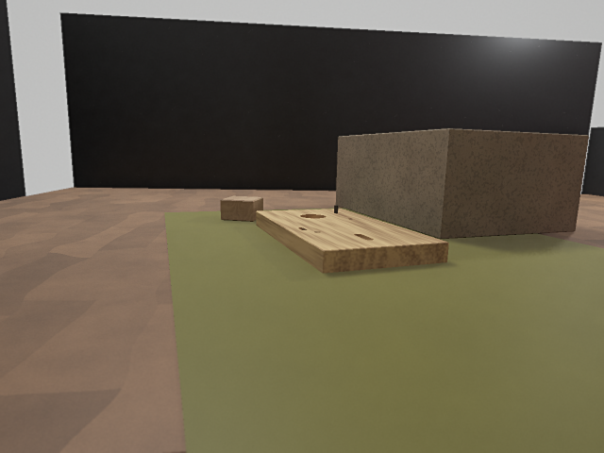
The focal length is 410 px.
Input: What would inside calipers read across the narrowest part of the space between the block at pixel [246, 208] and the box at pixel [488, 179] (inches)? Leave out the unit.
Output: 5.0
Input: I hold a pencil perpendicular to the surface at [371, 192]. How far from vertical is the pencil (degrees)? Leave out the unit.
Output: 90
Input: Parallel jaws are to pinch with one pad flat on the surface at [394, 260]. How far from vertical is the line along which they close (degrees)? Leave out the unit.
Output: 90
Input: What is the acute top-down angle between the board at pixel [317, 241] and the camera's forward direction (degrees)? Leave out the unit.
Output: 20
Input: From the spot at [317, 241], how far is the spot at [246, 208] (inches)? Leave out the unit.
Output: 6.8
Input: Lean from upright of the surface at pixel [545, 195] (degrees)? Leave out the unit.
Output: 0
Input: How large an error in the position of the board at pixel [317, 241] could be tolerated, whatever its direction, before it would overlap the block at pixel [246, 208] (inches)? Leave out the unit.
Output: 0.8
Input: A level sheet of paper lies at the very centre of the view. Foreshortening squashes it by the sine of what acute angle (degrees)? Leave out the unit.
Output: 10
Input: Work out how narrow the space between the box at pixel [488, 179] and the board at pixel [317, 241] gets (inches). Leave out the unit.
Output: 1.9
